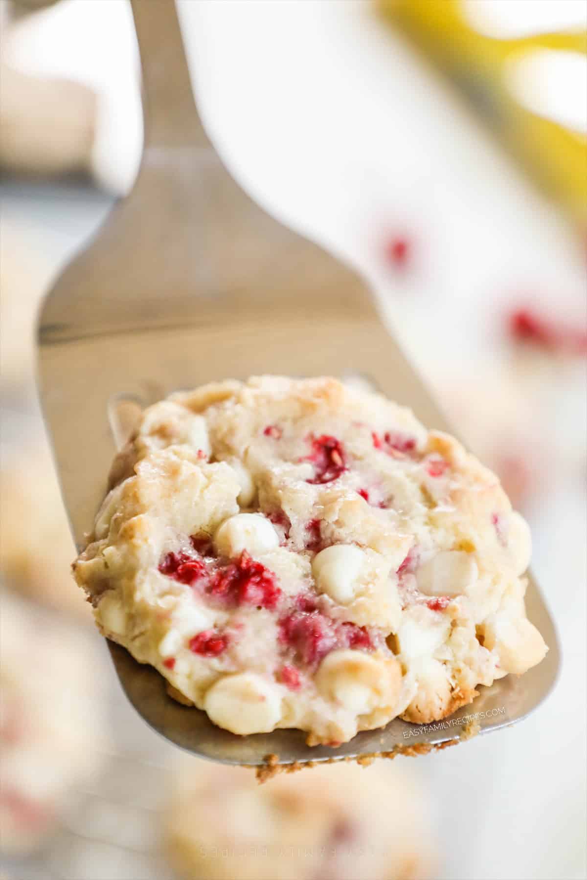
In three-dimensional space, how far apart are the raspberry piece located at (246, 583) and the white chocolate chip located at (359, 680)? A rough figure will do. 2 centimeters
The raspberry cookie located at (310, 560) — how wide is it in reality? A rough figure will do. 7 centimeters
Camera-to-crushed raspberry located at (319, 633) range? A rough figure will do. 21 centimeters
